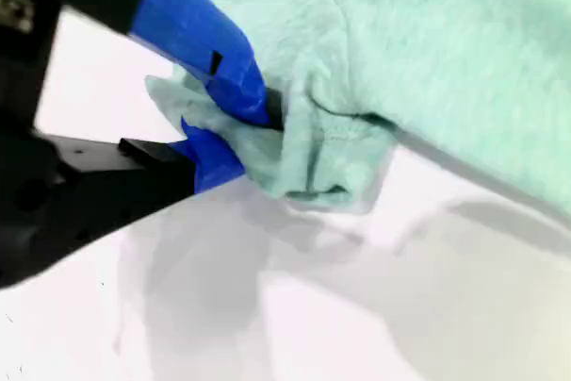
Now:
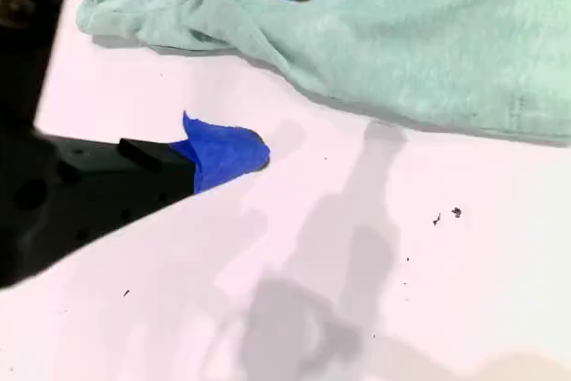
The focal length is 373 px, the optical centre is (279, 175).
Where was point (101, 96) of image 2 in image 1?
out of view
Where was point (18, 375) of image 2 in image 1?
[66, 378]
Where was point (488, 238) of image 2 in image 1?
out of view
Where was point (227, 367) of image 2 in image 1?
out of view
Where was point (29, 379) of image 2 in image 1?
out of view
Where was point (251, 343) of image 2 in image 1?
out of view
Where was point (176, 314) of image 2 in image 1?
out of view
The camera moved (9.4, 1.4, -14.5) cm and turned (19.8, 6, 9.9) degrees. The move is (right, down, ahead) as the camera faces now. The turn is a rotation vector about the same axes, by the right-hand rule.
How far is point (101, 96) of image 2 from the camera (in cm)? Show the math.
In image 1: out of view, so can't triangulate
Estimated depth ≈ 27.7 cm
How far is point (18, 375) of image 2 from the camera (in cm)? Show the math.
In image 1: (66, 378)
Lens distortion: small
Without the rotation = (66, 378) rotated by (-19.8, -6, -9.9) degrees = (-11, 686)
Parallax in y = 686 - 375 = 311 px
Pixels from centre = 686 - 175 = 511 px
Depth = (focal length × move down - pixels from centre × move ahead) / parallax = (373 × 1.4 - 511 × (-14.5)) / 311 = (522.2 - (-7409.5)) / 311 = 7931.7 / 311 = 25.5 cm
